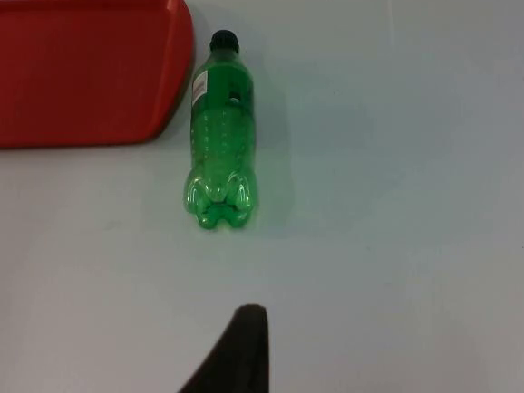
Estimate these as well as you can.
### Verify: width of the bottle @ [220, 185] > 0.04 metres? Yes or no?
Yes

